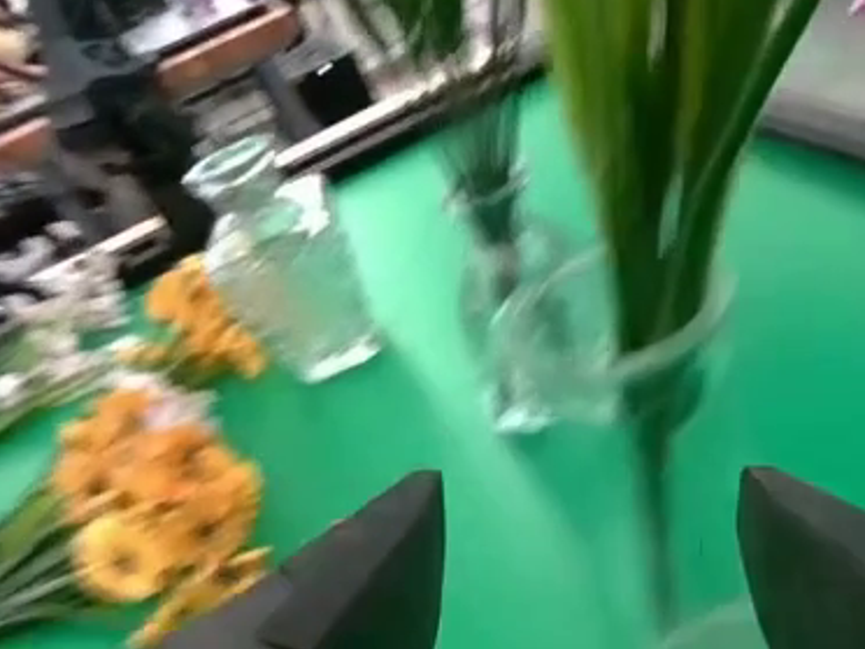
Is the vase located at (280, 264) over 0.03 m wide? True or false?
True
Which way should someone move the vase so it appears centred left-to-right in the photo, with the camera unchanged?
Right
